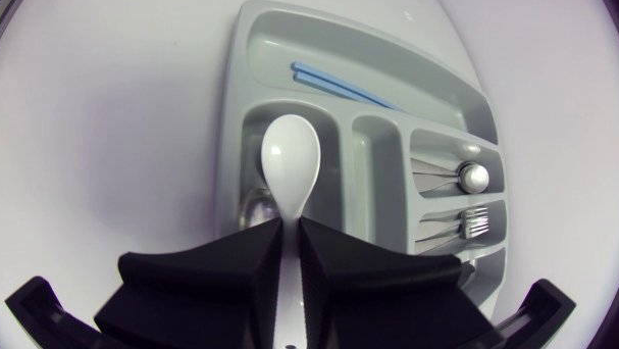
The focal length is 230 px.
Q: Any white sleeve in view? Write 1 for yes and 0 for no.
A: 0
Q: Please report the distance between the lens and the drawer organizer located at (x=231, y=143). Roughly is fine.
A: about 5 inches
